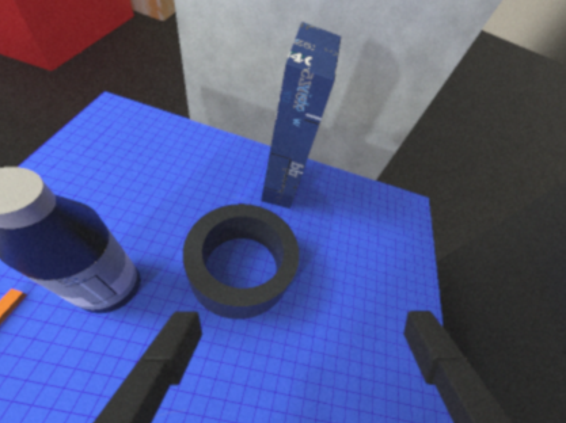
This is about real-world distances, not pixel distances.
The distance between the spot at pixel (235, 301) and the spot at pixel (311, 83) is 19 cm.
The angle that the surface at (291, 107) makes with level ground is 90°.
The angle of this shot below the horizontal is 54°.
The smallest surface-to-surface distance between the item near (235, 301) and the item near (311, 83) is 4 cm.
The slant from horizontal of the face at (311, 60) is 0°.
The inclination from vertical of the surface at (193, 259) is 90°.
